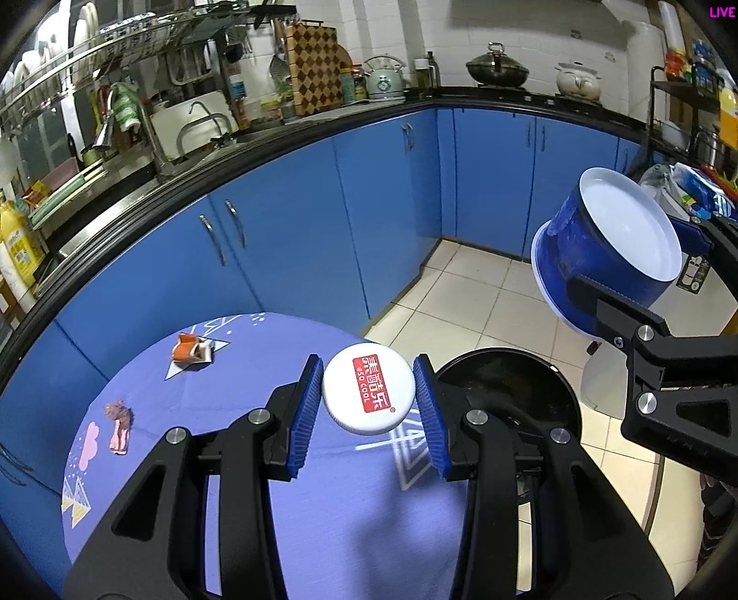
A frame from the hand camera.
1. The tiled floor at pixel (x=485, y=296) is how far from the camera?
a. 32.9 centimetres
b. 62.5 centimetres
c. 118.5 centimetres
c
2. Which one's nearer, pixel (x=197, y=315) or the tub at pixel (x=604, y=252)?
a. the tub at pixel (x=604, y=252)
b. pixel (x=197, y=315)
a
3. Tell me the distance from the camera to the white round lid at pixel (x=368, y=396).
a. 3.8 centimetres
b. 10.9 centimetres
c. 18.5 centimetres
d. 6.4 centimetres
b
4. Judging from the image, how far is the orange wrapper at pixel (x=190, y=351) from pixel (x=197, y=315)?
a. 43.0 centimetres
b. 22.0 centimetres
b
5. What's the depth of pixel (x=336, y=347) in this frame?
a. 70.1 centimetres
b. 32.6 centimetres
b
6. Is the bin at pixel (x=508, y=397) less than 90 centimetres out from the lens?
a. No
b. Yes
b
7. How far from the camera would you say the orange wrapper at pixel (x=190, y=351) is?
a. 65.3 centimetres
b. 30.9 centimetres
b
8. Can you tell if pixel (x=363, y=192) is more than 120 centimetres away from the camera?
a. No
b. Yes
a
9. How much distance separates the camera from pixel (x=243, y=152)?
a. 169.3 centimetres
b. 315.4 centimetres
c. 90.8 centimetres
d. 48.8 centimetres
d
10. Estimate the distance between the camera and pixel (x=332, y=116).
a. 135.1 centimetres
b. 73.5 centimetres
b
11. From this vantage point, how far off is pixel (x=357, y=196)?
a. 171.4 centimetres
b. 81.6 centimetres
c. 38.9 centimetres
b
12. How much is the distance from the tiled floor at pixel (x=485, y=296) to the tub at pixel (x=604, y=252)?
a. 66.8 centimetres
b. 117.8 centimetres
b
